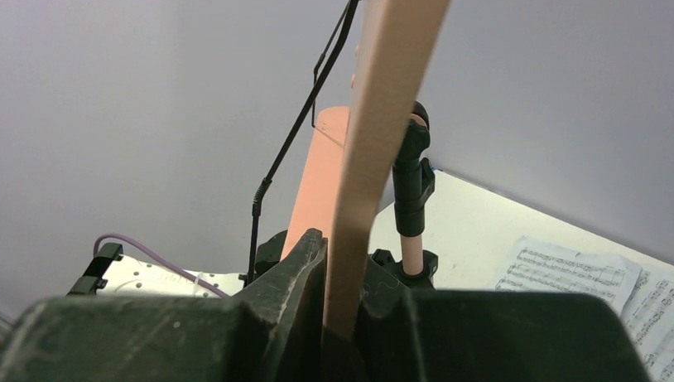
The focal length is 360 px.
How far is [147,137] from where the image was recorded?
73.0 centimetres

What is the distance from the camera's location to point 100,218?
2.420 feet

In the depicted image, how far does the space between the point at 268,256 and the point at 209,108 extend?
45.2cm

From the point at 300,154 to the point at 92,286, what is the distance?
0.547m

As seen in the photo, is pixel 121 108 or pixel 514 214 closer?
pixel 121 108

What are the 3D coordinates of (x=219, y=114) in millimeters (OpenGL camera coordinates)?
(-255, 166, -780)

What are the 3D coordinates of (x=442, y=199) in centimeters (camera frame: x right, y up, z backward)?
(28.2, -2.2, -96.1)

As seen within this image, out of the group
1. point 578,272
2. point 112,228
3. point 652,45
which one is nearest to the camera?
point 652,45

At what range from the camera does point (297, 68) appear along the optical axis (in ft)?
2.702

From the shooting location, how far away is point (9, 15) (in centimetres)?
58.0

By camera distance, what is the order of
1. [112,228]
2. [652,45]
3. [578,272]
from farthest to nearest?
[112,228] > [578,272] > [652,45]

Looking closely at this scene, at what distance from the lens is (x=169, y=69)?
70.8cm

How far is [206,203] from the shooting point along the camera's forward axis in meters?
0.830

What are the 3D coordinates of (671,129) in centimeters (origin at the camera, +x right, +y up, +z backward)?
(45.1, 8.2, -48.0)

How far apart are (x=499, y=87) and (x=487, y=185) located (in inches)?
11.67

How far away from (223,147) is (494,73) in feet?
1.906

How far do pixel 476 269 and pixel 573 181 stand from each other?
25.0 cm

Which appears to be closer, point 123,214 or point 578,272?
point 578,272

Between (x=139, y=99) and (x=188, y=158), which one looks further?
(x=188, y=158)

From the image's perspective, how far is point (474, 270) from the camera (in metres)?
0.743

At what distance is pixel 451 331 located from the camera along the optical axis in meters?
0.032

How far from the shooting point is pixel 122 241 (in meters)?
0.775

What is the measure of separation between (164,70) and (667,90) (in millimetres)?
811
